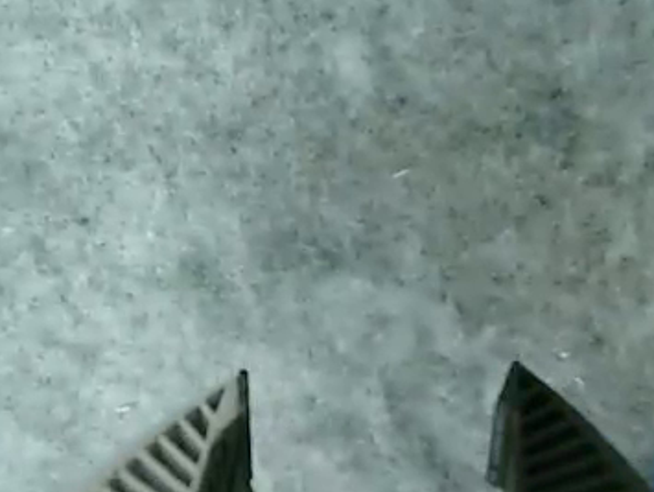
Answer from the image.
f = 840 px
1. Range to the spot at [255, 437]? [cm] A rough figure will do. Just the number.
14
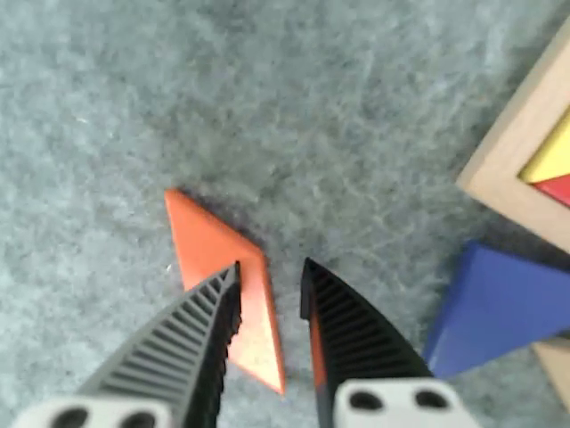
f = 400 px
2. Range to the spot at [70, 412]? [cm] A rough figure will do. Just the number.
7
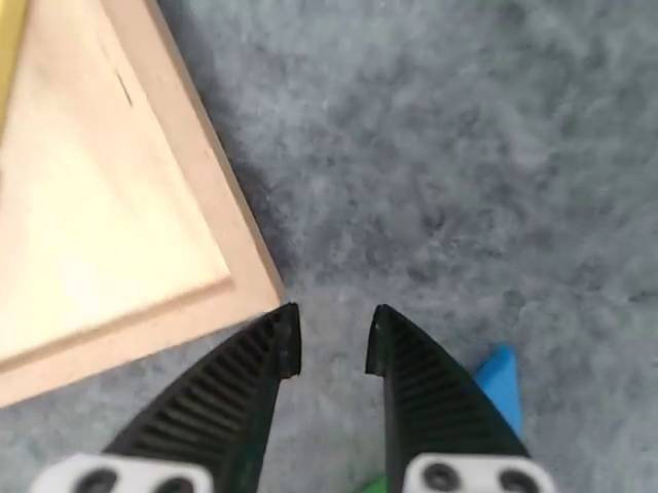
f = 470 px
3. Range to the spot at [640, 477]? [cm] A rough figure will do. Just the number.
16
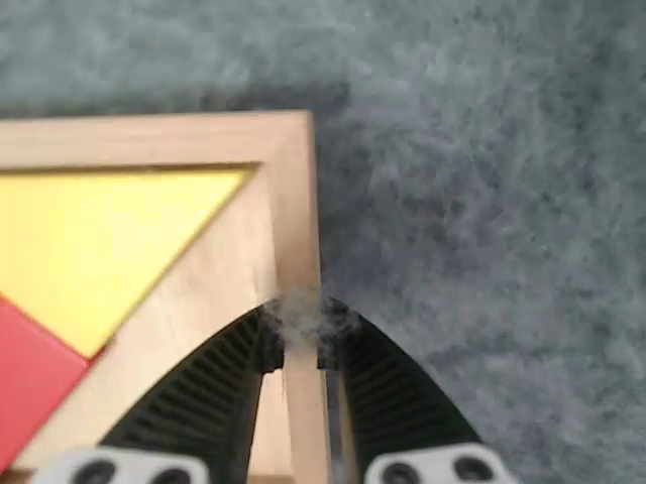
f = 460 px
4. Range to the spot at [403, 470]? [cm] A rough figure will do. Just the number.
7
